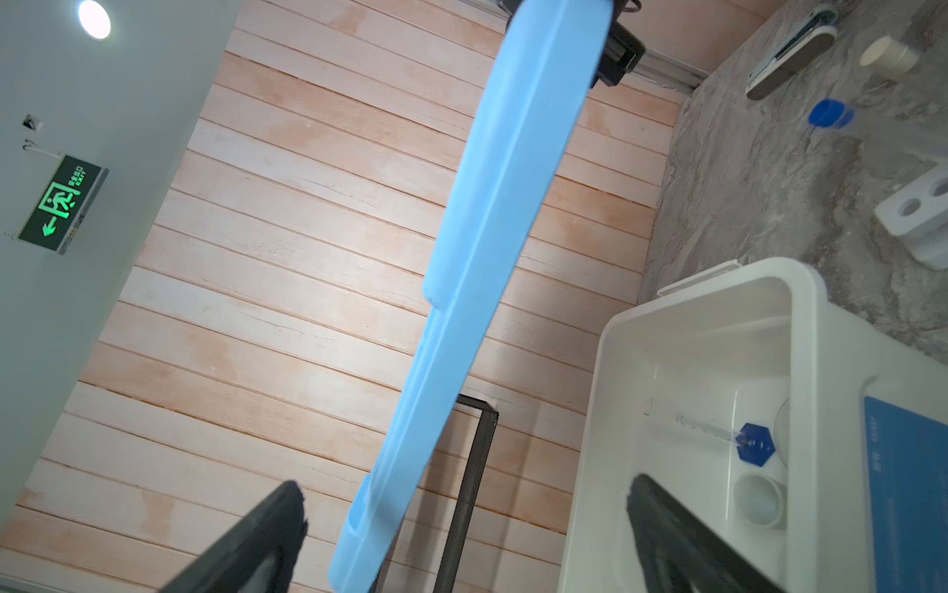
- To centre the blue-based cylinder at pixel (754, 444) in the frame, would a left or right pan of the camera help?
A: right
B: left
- A
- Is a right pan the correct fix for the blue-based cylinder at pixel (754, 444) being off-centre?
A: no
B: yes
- B
